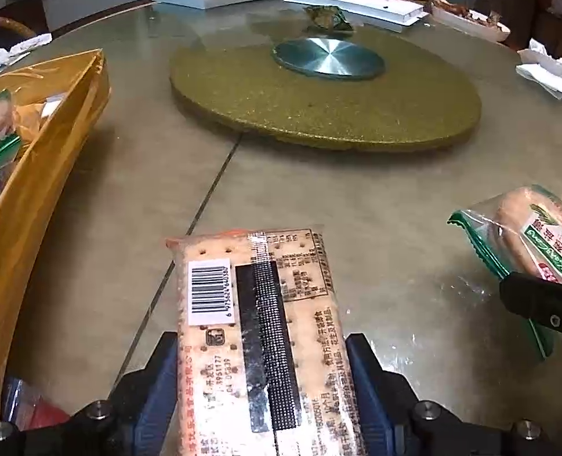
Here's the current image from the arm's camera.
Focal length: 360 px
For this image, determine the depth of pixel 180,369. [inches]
Depth: 4.0 inches.
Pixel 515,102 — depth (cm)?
It's about 37.9 centimeters away.
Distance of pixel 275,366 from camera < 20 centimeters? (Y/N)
Y
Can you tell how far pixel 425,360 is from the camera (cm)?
I'd say 15.9 centimeters.
